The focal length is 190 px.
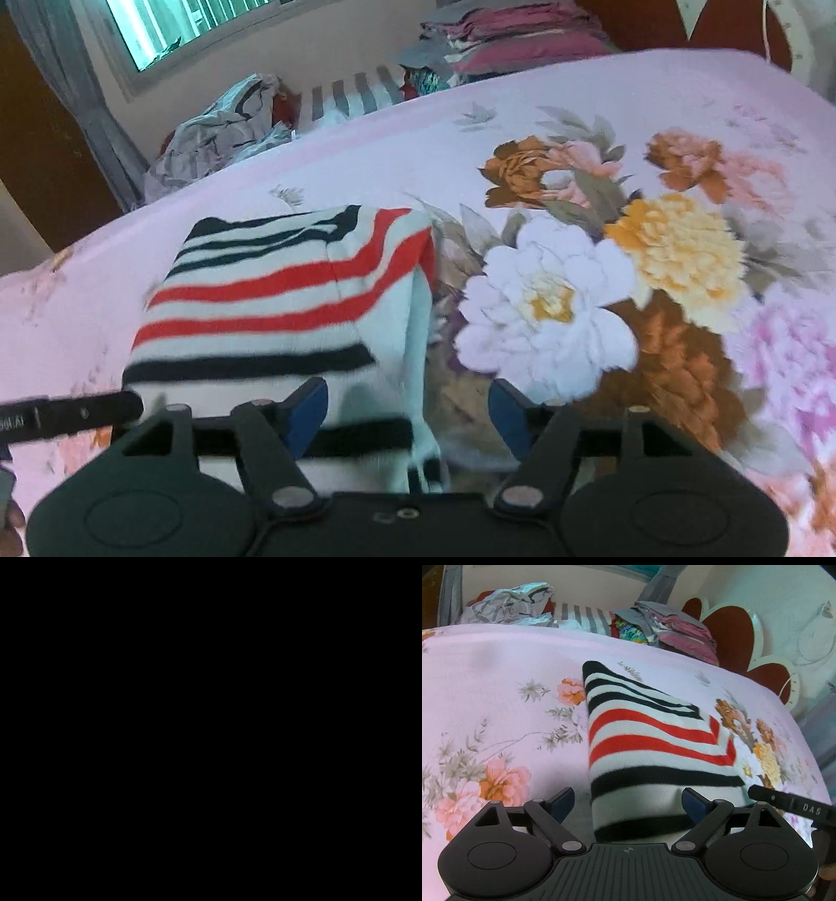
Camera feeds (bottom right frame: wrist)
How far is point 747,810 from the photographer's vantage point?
0.268 ft

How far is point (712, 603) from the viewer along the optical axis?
1.262m

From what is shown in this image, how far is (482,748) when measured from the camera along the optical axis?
168 millimetres

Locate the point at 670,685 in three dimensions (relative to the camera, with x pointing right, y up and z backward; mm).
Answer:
(86, 129, -399)

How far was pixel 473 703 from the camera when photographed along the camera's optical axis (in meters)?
0.189

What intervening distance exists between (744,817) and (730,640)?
1.447 m

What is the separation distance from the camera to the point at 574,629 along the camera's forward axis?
962 mm

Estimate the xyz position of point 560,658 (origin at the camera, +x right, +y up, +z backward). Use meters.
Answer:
(-0.128, 0.158, -0.314)

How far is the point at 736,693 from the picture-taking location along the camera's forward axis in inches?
20.86

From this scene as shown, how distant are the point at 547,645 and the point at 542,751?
248mm

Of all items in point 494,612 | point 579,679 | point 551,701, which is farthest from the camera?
point 494,612

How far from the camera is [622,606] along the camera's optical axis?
4.645ft

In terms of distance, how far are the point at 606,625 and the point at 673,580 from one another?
0.847 metres

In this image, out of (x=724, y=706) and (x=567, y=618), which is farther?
(x=567, y=618)

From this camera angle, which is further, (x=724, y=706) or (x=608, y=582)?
(x=608, y=582)

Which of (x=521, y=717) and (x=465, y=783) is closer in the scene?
(x=465, y=783)

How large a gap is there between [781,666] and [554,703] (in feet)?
3.925

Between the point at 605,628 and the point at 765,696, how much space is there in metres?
1.056

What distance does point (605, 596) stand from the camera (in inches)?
50.97

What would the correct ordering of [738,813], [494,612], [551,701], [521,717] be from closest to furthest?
[738,813]
[521,717]
[551,701]
[494,612]

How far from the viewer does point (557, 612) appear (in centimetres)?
106.6

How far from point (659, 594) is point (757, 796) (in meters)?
1.830

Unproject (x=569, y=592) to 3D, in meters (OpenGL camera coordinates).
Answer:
(-0.500, 1.247, -1.165)
